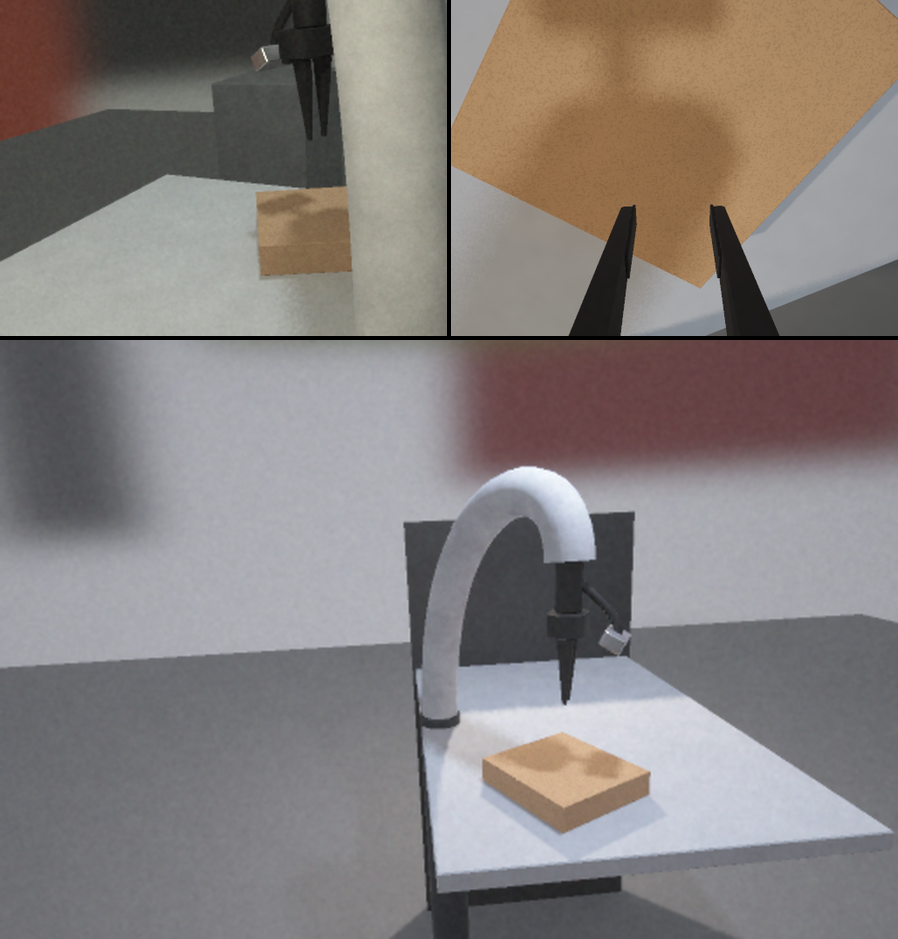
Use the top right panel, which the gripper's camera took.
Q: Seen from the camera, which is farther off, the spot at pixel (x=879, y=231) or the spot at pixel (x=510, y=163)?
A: Looking at the spot at pixel (x=879, y=231) and the spot at pixel (x=510, y=163), the one further back is the spot at pixel (x=879, y=231).
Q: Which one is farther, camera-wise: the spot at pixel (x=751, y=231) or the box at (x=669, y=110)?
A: Between the spot at pixel (x=751, y=231) and the box at (x=669, y=110), the one lying at greater depth is the spot at pixel (x=751, y=231).
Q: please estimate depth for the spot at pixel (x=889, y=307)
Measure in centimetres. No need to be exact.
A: Looking through the camera, the spot at pixel (x=889, y=307) is about 154 centimetres away.
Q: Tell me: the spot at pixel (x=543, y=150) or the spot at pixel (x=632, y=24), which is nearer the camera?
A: Between the spot at pixel (x=543, y=150) and the spot at pixel (x=632, y=24), the one more in the foreground is the spot at pixel (x=632, y=24).
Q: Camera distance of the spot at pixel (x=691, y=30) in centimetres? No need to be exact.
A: From the lens, the spot at pixel (x=691, y=30) is about 19 centimetres away.
